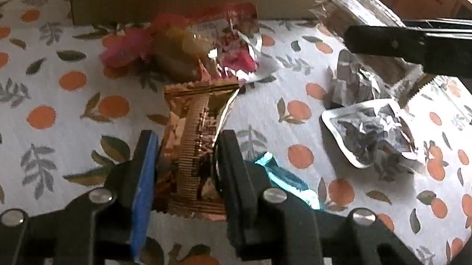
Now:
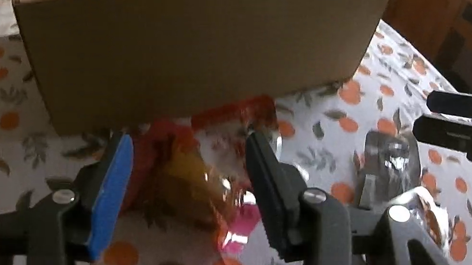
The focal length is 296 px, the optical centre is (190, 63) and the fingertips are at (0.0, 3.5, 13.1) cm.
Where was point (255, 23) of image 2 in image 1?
out of view
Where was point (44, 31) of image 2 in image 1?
out of view
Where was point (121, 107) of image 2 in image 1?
[131, 0]
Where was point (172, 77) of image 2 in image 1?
out of view
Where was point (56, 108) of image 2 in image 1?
out of view
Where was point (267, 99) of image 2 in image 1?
[251, 6]
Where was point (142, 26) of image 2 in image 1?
out of view
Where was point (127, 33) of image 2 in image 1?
out of view
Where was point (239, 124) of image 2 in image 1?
[226, 22]
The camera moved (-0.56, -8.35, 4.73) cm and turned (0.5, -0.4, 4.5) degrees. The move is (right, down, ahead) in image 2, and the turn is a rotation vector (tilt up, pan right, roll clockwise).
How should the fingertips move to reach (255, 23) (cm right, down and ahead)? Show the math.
Match in image 1: out of view, so can't triangulate
Depth ≈ 19.5 cm
Right of the camera = (x − centre x) × depth ÷ focal length = (255 − 190) × 19.5 ÷ 296 = 4.3 cm
Down from the camera = (y − centre y) × depth ÷ focal length = (23 − 63) × 19.5 ÷ 296 = -2.6 cm
Offset = (right, down, depth) − fingertips = (4.3, -2.6, 19.5) − (0.0, 3.5, 13.1) = (4.3, -6.1, 6.4) cm
Between the fingers? no
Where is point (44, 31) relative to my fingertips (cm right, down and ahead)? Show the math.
Match in image 1: out of view, so can't triangulate
Depth ≈ 15.1 cm
Right of the camera ≈ -8.1 cm
Down from the camera ≈ -1.8 cm
Offset = (right, down, depth) − fingertips = (-8.1, -1.8, 15.1) − (0.0, 3.5, 13.1) = (-8.1, -5.3, 2.0) cm
Between the fingers? no
